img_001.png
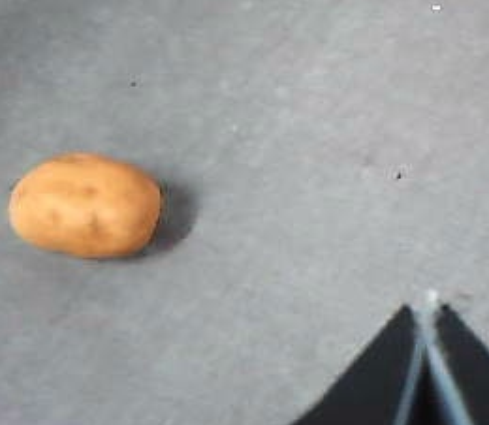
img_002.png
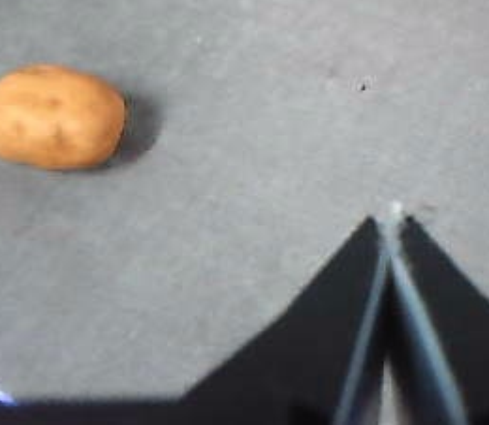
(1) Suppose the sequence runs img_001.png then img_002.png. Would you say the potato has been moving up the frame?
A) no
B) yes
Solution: B) yes
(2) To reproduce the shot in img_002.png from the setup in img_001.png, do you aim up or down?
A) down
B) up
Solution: A) down
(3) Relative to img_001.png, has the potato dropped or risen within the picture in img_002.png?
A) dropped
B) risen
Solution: B) risen
